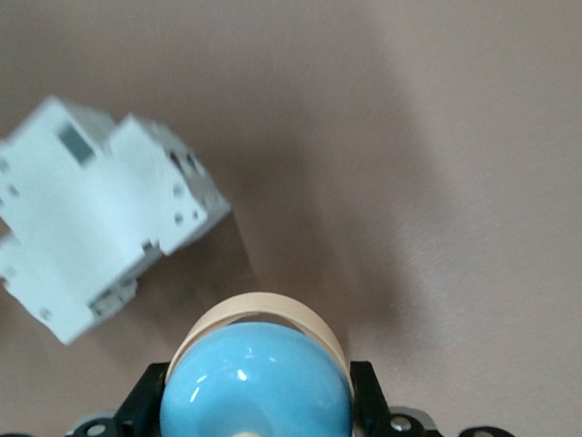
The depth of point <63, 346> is 19.3 cm.
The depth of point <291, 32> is 17.1 cm.
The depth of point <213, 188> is 17.2 cm.
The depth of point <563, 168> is 16.6 cm.
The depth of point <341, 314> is 17.9 cm.
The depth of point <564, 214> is 16.7 cm.
